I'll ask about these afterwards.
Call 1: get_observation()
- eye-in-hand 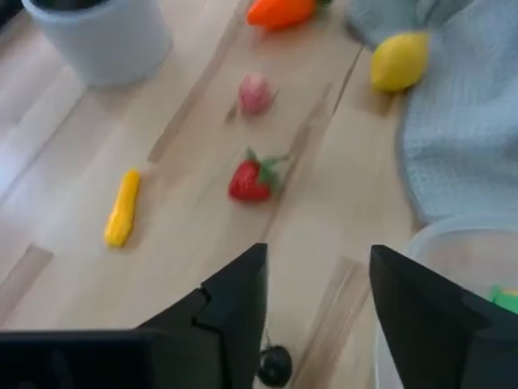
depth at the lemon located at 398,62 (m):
0.276
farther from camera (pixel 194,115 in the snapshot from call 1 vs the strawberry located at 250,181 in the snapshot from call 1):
pixel 194,115 in the snapshot from call 1
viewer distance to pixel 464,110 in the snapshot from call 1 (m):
0.269
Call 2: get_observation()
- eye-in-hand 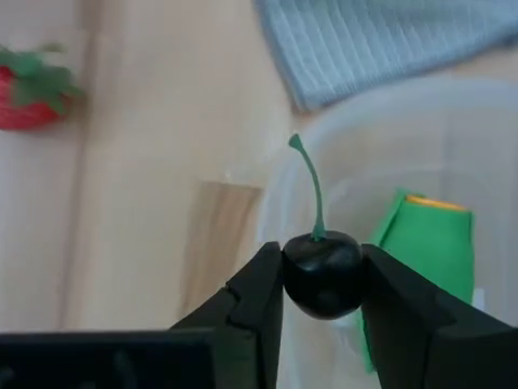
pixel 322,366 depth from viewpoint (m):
0.179
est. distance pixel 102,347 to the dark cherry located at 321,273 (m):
0.060
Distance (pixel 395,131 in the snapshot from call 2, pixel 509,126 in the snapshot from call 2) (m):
0.070
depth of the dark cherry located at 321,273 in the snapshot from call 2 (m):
0.087
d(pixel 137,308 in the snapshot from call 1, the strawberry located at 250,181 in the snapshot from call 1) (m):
0.119
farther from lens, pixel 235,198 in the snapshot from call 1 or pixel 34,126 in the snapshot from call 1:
pixel 34,126 in the snapshot from call 1
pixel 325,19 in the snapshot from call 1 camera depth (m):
0.351
